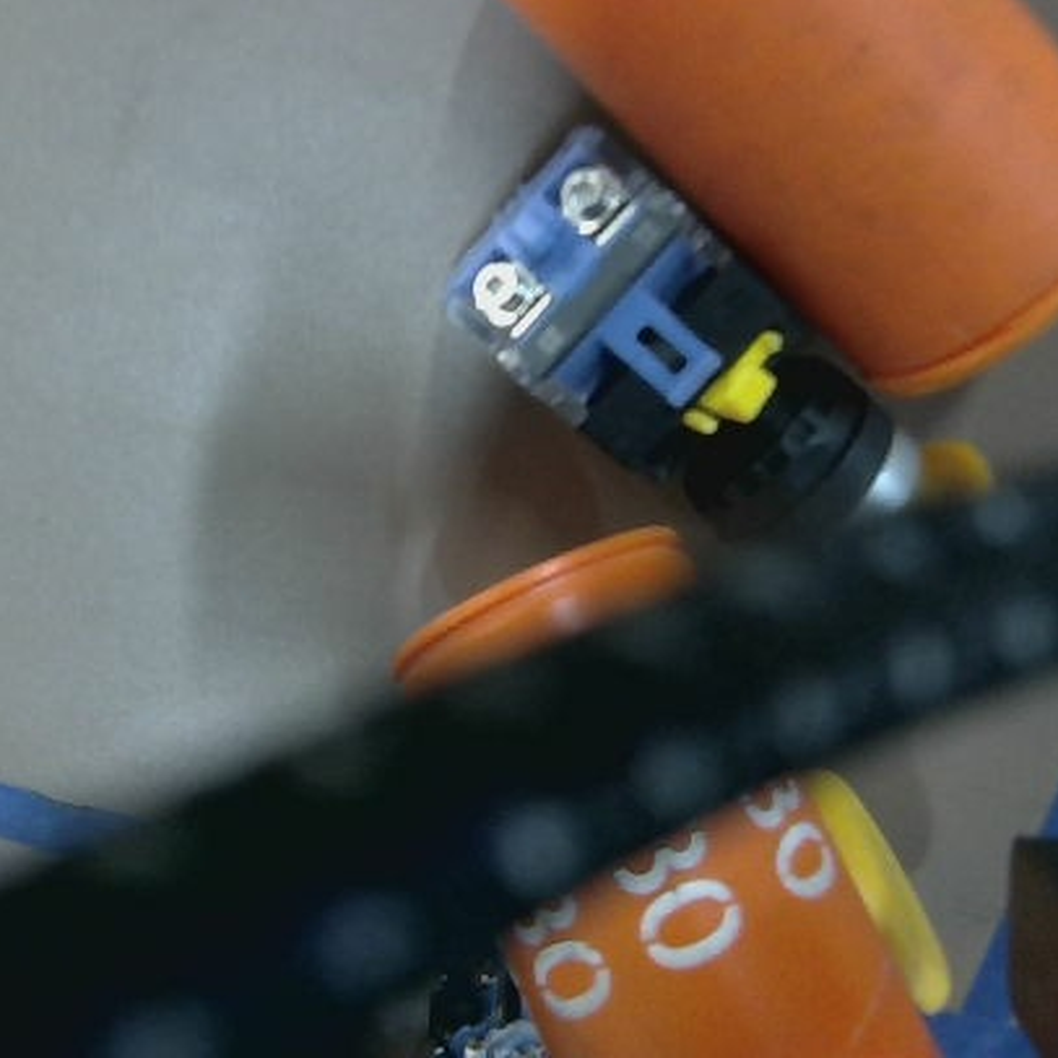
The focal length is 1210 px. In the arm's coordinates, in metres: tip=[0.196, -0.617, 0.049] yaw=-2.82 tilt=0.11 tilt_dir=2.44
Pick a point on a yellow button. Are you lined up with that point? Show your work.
Yellow button: at (742, 386)
Going straight down, the gripper lands at: (630, 871)
Error right in the image ≈ 0.014 m
Error up in the image ≈ 0.065 m
Image right, in the arm's axes = (cos(yaw), sin(yaw)) = (cos(-2.82), sin(-2.82)) = (-0.949, -0.316)
Image up, in the arm's axes = (-sin(yaw), cos(yaw)) = (0.316, -0.949)
Move = error right × image right + error up × image up = 0.014 × (-0.949, -0.316) + 0.065 × (0.316, -0.949) = (0.007, -0.066) m
Goal = tip + move = (0.196, -0.617) + (0.007, -0.066) = (0.203, -0.683) m
Length of the move = √(0.007² + (-0.066)²) = 0.066 m
Lined up (within 0.02 m)? 0.066 ≥ 0.02, so no
